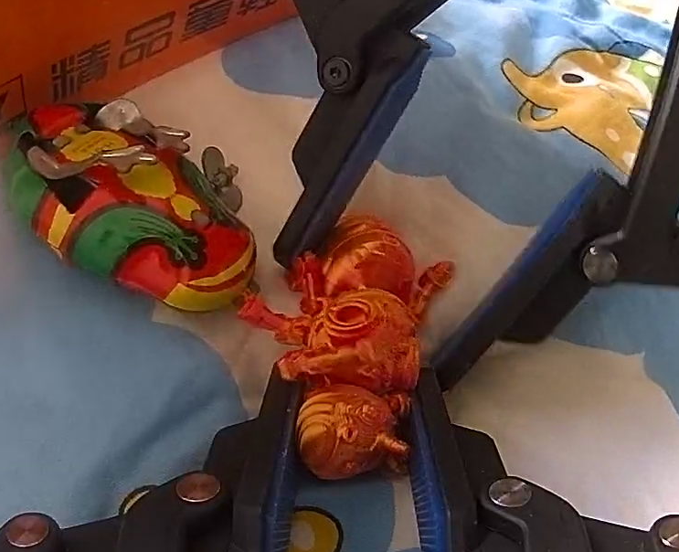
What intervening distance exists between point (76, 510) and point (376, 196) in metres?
0.129

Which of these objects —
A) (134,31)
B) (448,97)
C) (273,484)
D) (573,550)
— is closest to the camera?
(573,550)

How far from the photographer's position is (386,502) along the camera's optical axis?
0.129 metres

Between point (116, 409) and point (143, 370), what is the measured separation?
13 millimetres

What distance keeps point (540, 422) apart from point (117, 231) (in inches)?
4.82

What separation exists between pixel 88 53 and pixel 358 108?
104mm

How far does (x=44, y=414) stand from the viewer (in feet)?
0.418

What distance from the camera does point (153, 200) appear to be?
0.141 m

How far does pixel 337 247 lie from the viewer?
0.140 metres

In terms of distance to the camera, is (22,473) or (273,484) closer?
(273,484)

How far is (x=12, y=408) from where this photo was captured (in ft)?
0.409

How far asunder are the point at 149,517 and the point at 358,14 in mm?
97

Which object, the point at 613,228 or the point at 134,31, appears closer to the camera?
the point at 613,228

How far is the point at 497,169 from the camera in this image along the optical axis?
195mm

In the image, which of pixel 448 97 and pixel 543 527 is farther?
pixel 448 97

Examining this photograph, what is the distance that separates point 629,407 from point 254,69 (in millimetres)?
180

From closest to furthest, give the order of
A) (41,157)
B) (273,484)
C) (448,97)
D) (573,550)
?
(573,550) → (273,484) → (41,157) → (448,97)

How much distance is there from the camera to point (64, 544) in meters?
0.068

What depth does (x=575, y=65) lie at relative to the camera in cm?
24.7

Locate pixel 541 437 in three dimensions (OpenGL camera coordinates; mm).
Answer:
(54, -44, -142)

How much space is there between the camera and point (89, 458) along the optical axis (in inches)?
4.92

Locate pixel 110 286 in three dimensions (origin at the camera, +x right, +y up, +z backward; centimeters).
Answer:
(-6.5, -0.4, -15.1)

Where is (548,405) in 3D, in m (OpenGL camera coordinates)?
(0.058, -0.037, -0.148)
